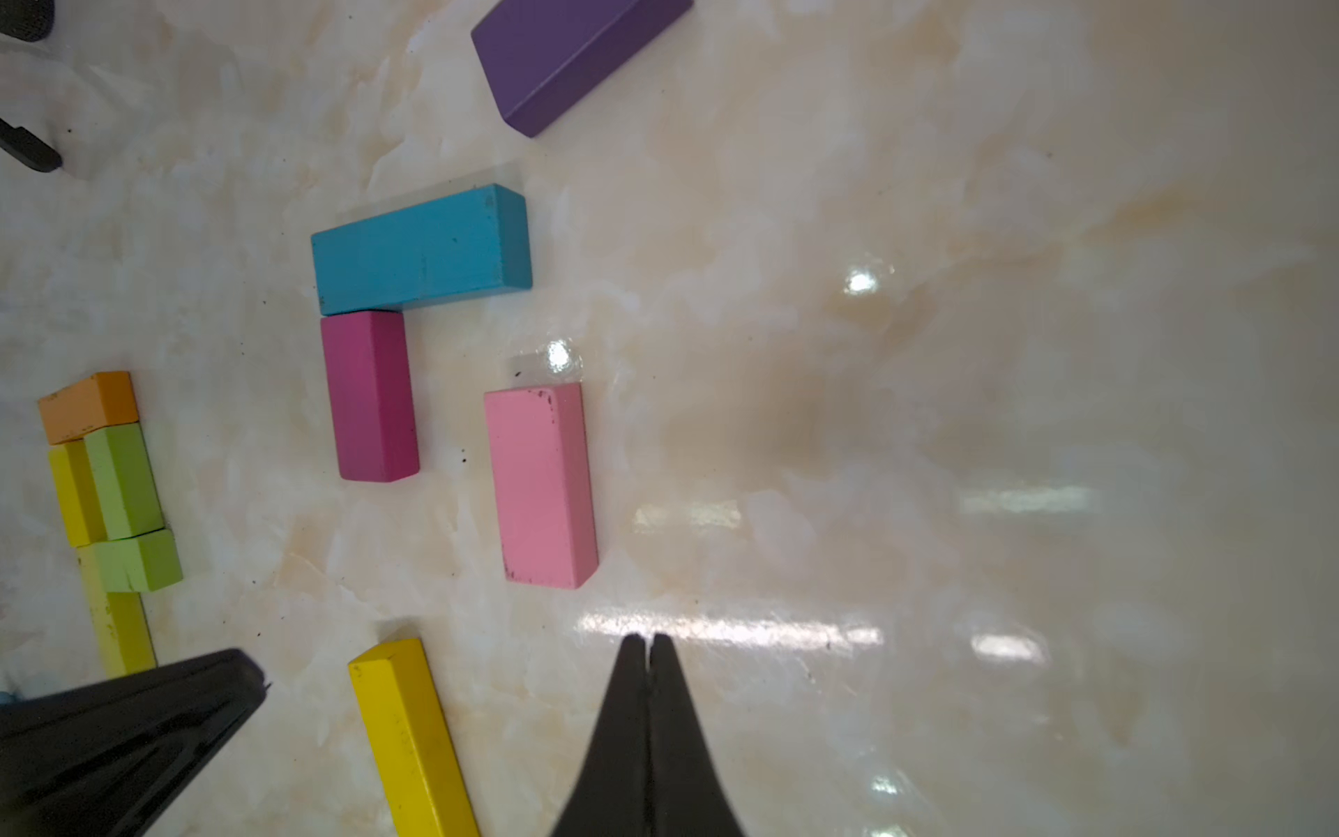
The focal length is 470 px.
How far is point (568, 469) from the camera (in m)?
0.146
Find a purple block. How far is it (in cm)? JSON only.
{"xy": [551, 47], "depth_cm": 13.1}
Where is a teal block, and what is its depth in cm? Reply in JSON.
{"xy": [443, 251], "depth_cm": 15.3}
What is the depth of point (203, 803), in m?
0.297
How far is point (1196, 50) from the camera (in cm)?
9.3
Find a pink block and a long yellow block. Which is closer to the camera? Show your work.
Pink block: pixel (537, 420), depth ≈ 14.5 cm
Long yellow block: pixel (392, 678), depth ≈ 18.5 cm
Compare the depths: 14.5 < 18.5
Answer: pink block
